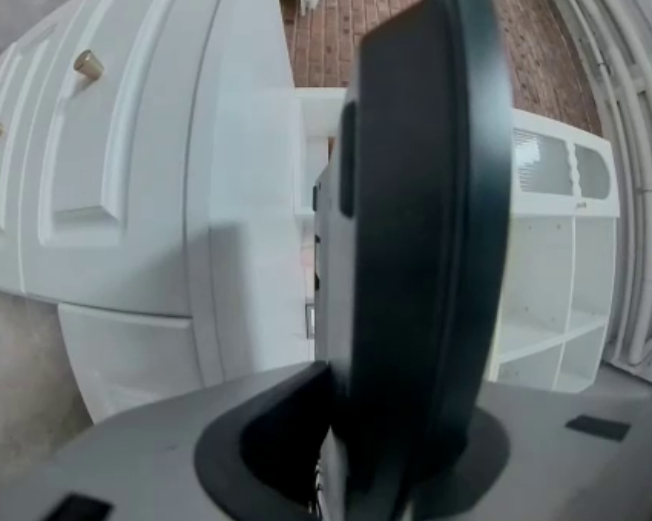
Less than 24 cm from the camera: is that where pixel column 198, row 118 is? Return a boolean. true
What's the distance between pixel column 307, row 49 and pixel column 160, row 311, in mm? 969 mm
